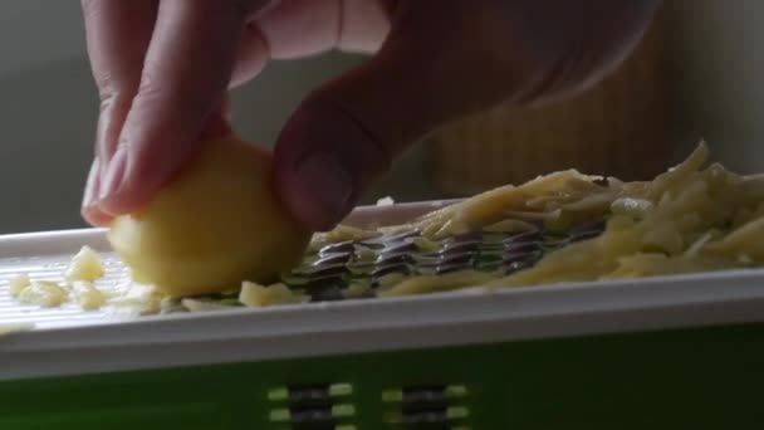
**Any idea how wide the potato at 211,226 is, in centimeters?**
4.4

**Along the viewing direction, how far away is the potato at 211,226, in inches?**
18.8

